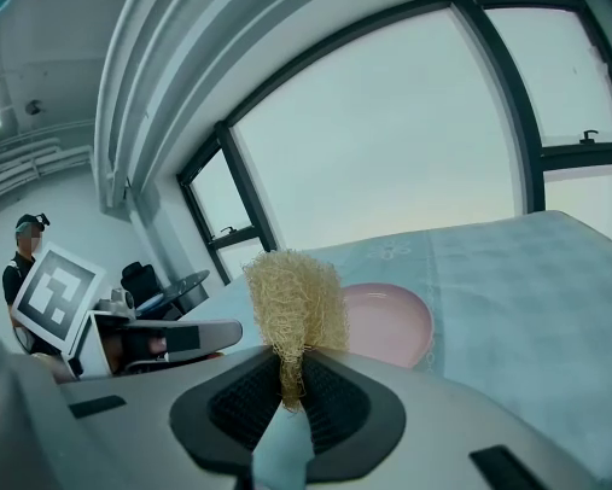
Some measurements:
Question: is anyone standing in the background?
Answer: Yes, there's a person standing off to the left.

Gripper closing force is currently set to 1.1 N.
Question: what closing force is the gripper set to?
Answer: The gripper's closing force is set to 1.1 N.

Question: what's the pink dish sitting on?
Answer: A table with a light blue cloth

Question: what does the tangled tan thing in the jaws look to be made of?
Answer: Dry, stringy fibers

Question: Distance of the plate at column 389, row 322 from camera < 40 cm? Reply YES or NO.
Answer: YES

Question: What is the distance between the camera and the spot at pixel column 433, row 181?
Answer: 80.6 cm

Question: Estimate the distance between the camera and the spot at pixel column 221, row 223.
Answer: 175.1 cm

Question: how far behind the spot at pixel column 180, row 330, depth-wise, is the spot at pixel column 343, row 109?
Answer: 74.9 cm

